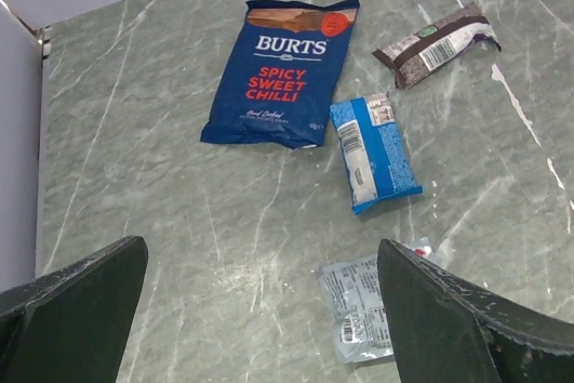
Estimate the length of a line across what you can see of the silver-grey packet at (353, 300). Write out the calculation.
Actual span ~ 8.1 cm
Edge pixels: (346, 262), (365, 360)
Span in pixels = sqrt((365 - 346)**2 + (360 - 262)**2) = 100 px
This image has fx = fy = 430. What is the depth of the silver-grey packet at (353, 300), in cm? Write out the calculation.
Depth = focal length * actual span / span in pixels = 430 * 8.1 / 100 = 34.8 cm
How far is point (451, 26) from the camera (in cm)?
42.1
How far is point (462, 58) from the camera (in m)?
0.433
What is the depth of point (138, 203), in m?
0.444
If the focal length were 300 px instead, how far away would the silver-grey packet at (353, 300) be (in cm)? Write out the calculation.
Depth = focal length * actual span / span in pixels = 300 * 8.1 / 100 = 24.3 cm
